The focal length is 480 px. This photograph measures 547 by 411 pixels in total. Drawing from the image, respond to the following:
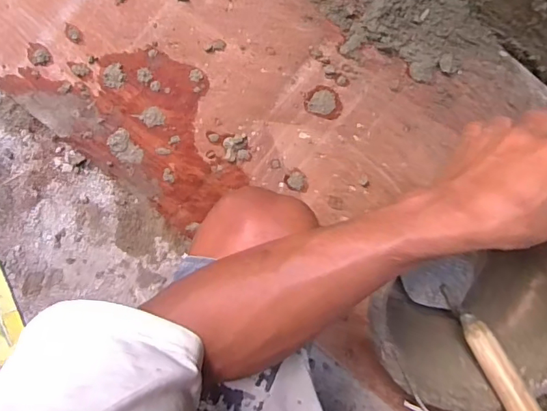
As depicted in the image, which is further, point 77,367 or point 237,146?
point 237,146

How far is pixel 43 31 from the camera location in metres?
0.588

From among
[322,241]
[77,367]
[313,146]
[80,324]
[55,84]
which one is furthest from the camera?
[313,146]

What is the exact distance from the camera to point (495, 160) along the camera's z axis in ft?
1.209

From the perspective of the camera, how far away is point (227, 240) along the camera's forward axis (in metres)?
0.415

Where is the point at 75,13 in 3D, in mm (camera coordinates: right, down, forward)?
(-270, -261, 592)

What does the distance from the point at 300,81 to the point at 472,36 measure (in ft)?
0.817

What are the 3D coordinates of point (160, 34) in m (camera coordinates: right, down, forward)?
(-0.156, -0.235, 0.624)

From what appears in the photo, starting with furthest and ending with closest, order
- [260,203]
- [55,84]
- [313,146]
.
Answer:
1. [313,146]
2. [55,84]
3. [260,203]

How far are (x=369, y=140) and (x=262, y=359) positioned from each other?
1.358 ft

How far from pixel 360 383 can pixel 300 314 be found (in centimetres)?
47.4

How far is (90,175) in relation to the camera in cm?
65.4

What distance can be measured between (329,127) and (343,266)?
0.368 m

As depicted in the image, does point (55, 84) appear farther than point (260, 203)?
Yes

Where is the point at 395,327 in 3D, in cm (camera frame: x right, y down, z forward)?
(14.6, 14.8, 68.3)

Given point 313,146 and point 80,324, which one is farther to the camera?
point 313,146

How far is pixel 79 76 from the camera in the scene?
61.3 cm

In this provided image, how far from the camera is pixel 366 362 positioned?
0.780 meters

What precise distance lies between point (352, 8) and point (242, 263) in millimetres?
450

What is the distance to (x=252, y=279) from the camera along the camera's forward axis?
0.355 meters

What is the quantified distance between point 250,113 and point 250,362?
384 millimetres

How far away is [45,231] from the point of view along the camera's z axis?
643mm

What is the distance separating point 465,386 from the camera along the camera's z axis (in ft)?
2.169
